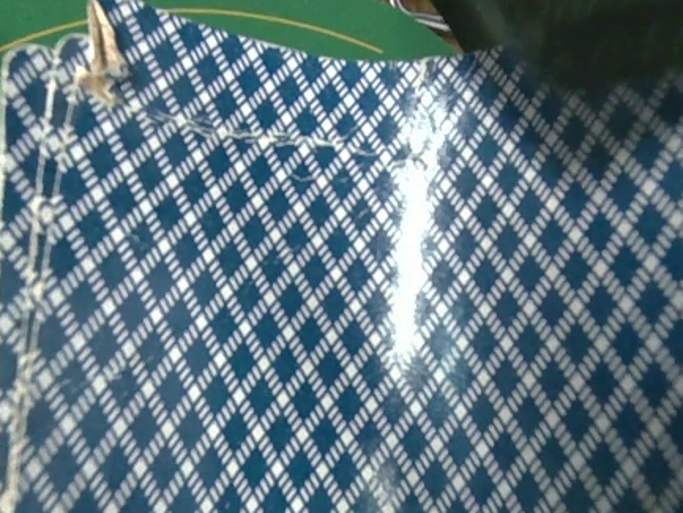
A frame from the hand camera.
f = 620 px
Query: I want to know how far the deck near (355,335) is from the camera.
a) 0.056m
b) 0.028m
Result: a
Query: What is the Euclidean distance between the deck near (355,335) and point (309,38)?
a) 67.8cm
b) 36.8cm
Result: b
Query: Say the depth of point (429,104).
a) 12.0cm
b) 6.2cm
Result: b
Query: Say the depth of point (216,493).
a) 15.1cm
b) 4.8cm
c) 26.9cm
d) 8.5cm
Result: b
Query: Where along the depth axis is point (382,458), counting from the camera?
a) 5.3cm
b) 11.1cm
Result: a
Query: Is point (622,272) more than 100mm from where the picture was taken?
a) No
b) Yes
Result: a
